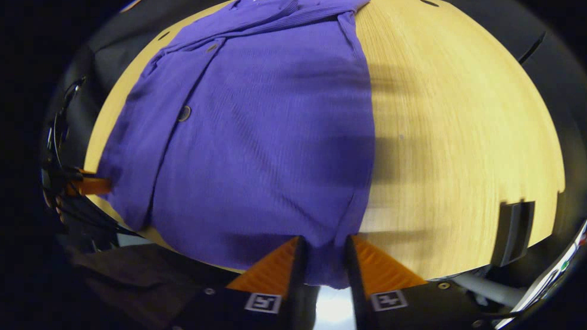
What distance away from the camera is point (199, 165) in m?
0.157

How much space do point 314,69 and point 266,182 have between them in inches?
4.98

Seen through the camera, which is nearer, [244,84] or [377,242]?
[377,242]

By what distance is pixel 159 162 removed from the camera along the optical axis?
6.55 inches

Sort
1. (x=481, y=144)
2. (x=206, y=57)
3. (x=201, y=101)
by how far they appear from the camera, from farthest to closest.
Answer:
(x=206, y=57) > (x=201, y=101) > (x=481, y=144)

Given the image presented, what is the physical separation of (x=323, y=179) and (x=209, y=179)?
0.095 m

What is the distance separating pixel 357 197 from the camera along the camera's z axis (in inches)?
5.11

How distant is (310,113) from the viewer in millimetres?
150

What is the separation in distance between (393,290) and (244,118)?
17.2cm

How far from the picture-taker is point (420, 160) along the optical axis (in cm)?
12.8

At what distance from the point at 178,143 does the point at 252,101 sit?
0.292ft

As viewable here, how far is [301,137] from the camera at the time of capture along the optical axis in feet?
0.479

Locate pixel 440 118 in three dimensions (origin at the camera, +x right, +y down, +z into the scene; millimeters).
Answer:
(133, -50, 132)

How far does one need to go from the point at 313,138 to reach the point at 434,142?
10.4 centimetres

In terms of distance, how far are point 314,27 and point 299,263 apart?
0.282 metres

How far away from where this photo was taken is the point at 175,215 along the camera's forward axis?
5.95 inches

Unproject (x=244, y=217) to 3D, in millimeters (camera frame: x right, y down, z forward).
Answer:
(-39, 45, 141)

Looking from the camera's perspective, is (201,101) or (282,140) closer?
(282,140)

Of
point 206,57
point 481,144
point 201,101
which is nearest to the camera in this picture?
point 481,144

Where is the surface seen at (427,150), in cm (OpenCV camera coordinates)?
(10.9, -1.5, 12.9)

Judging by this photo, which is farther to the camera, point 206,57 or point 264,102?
point 206,57

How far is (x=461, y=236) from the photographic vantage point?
4.11 inches

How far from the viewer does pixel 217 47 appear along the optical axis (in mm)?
202
